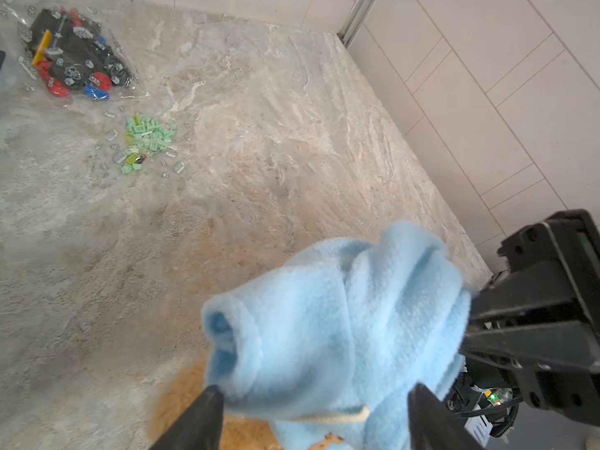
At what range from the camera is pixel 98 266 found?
294mm

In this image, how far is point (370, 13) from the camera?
2.487 feet

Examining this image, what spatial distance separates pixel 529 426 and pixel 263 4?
93.9 cm

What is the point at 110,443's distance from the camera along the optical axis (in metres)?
0.238

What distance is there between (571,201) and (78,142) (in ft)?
2.755

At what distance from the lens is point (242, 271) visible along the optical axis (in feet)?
1.177

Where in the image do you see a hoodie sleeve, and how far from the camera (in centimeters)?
(339, 320), 10.9 centimeters

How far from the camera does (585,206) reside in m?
0.528

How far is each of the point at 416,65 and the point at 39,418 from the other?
86.7 centimetres

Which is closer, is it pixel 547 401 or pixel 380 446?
pixel 380 446

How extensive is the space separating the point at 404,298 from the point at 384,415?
49 mm

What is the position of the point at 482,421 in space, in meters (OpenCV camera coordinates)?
(0.296, 0.296, 0.416)

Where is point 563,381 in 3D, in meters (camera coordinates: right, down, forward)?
(0.151, 0.084, 0.146)

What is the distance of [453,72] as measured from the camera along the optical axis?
2.118ft

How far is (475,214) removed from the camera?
0.683 m

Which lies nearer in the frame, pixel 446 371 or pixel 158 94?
pixel 446 371

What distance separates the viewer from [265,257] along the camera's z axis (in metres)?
0.382

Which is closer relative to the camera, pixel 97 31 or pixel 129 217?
pixel 129 217
